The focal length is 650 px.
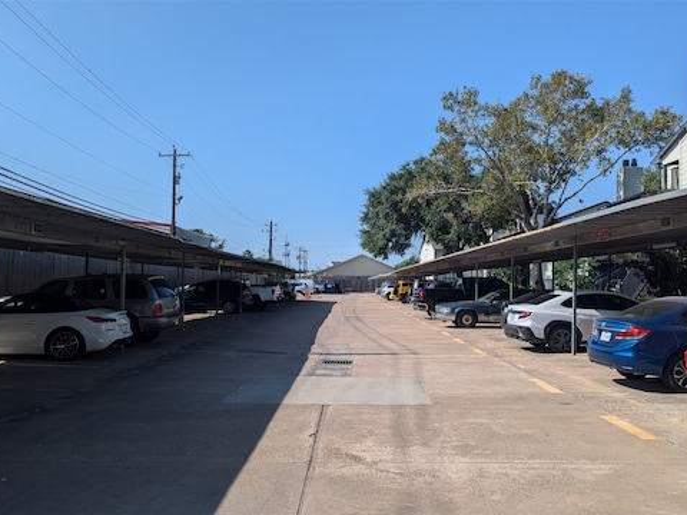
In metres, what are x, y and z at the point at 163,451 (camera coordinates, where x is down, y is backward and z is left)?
(1.98, -6.66, 1.84)

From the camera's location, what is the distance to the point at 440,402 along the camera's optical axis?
30.7 feet

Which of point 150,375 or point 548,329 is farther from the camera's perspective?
point 548,329

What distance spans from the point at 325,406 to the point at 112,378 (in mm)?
4636

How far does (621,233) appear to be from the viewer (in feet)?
46.4

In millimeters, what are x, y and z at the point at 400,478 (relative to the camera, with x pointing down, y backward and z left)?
(1961, -5733, -502)

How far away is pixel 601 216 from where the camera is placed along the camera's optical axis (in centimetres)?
1162

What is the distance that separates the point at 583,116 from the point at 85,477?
1196 inches

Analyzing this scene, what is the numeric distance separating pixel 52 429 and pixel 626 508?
6.19 metres

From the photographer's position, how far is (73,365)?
1291 cm

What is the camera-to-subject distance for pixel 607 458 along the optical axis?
6.34m

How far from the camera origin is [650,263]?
1110 inches

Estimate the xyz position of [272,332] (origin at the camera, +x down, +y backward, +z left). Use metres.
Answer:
(2.43, -20.96, 2.28)

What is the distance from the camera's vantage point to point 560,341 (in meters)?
15.6

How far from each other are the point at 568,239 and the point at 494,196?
54.7ft

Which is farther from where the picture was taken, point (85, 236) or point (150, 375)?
point (85, 236)

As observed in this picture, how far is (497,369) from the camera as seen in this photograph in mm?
12886

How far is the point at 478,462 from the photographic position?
622 centimetres

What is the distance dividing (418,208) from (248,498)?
165 feet

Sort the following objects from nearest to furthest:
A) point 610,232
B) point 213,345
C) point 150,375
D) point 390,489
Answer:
1. point 390,489
2. point 150,375
3. point 610,232
4. point 213,345

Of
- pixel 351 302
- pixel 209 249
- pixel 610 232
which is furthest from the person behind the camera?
pixel 351 302

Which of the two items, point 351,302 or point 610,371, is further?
point 351,302

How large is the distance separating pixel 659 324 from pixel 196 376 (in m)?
7.87
